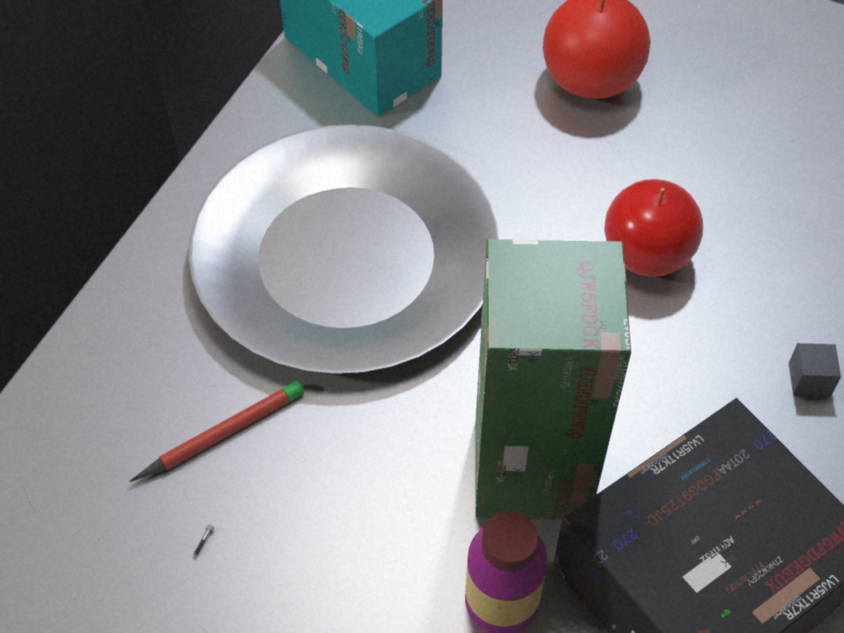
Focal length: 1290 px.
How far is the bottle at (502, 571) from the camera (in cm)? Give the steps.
Physical size ≈ 4.3 cm
Endpoints: (467, 569), (544, 574)
Apparent size = √((544 - 467)² + (574 - 569)²) = 77 px
Distance = focal length · physical size / apparent size = 1290 · 4.3 / 77 = 72.0 cm
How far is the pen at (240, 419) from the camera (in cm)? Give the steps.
Physical size ≈ 12.5 cm
Endpoints: (129, 481), (301, 386)
Apparent size = √((301 - 129)² + (481 - 386)²) = 196 px
Distance = focal length · physical size / apparent size = 1290 · 12.5 / 196 = 82.3 cm
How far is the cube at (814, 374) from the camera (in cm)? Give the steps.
Physical size ≈ 3.4 cm
Endpoints: (814, 394), (815, 343)
Apparent size = √((815 - 814)² + (394 - 343)²) = 51 px
Distance = focal length · physical size / apparent size = 1290 · 3.4 / 51 = 86.0 cm
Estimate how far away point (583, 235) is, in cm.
92.9
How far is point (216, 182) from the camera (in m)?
0.930
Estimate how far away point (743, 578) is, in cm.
70.8
